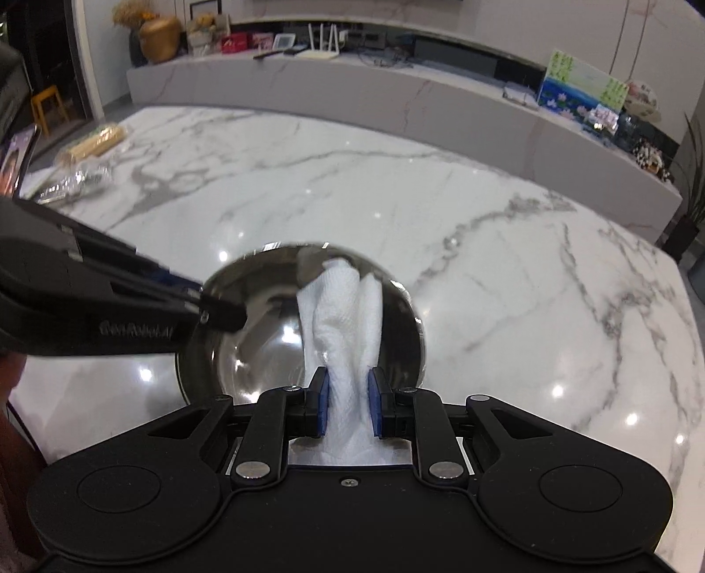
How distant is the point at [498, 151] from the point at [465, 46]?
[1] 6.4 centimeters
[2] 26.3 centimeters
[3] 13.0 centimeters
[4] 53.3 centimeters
4
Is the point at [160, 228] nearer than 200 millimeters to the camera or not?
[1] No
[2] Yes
1
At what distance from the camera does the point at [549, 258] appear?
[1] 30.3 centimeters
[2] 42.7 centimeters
1
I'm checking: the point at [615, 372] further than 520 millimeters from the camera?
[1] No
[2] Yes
1
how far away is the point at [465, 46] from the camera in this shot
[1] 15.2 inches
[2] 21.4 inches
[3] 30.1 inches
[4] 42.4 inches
4
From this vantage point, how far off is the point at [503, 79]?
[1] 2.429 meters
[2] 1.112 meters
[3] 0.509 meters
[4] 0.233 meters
2
